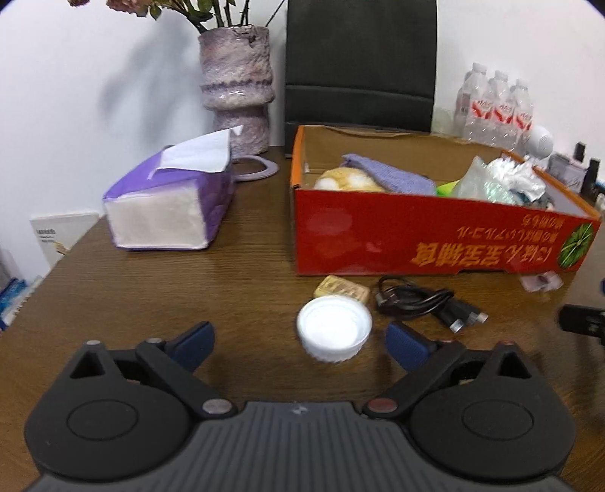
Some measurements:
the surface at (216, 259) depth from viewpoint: 23 cm
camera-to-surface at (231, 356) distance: 16 cm
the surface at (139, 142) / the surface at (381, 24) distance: 59 cm
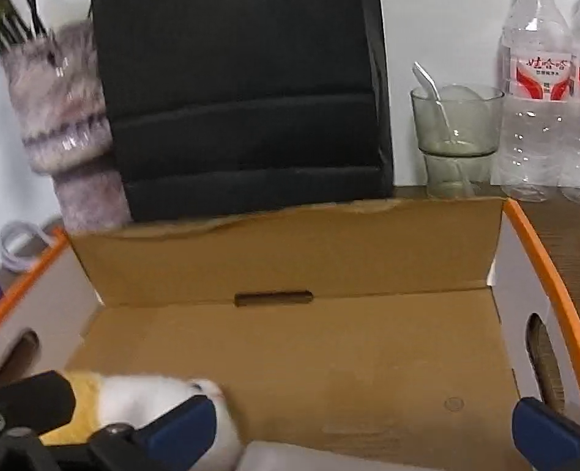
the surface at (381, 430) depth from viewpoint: 22 cm
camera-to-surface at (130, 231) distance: 33 cm
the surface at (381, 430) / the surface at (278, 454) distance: 7 cm
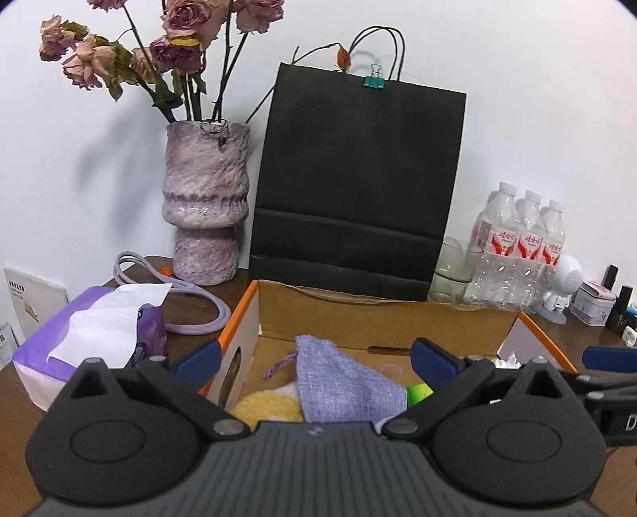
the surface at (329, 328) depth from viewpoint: 33 cm
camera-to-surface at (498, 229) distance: 43 cm
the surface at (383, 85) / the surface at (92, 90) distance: 61 cm
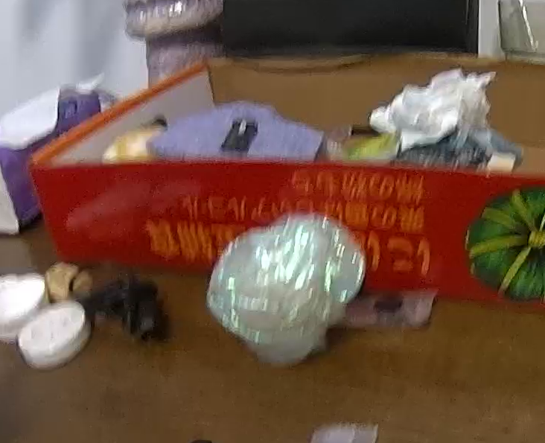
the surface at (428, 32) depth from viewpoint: 49 cm
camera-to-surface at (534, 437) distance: 17 cm
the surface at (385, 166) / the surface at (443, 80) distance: 9 cm
